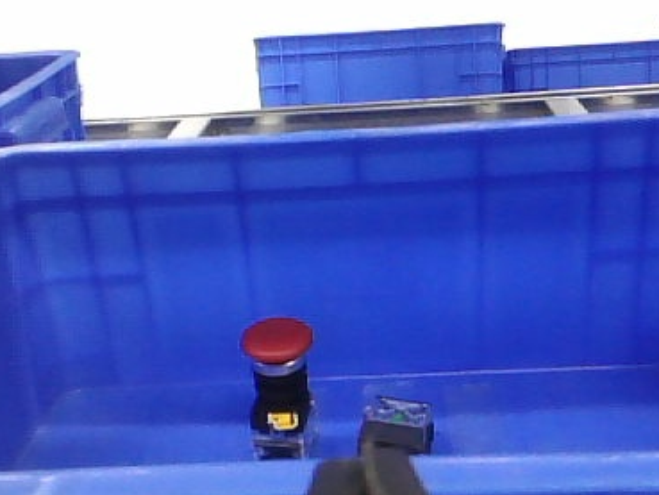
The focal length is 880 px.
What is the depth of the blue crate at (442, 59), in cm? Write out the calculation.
Actual size: about 42.2 cm
Opposite edges: (259, 73), (502, 58)
Size in the image = sqrt((502 - 259)^2 + (73 - 58)^2) = 243 px
Distance from the camera = focal length * actual size / size in the image = 880 * 42.2 / 243 = 152.8 cm
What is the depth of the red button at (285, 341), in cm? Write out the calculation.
Actual size: about 3.7 cm
Opposite edges: (241, 341), (311, 341)
Size in the image = 311 - 241 = 70 px
Distance from the camera = focal length * actual size / size in the image = 880 * 3.7 / 70 = 46.5 cm
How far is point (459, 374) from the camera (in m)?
0.55
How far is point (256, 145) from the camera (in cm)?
49.7
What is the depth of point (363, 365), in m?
0.56
